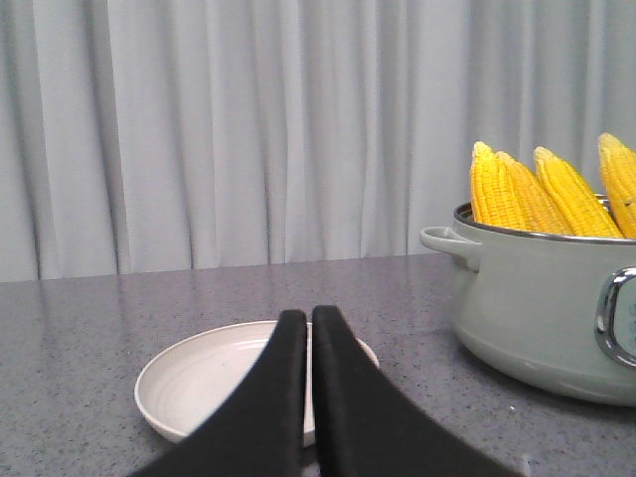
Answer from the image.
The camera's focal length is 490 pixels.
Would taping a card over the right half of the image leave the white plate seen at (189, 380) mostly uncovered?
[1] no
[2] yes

2

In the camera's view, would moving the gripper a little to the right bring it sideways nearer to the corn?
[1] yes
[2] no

1

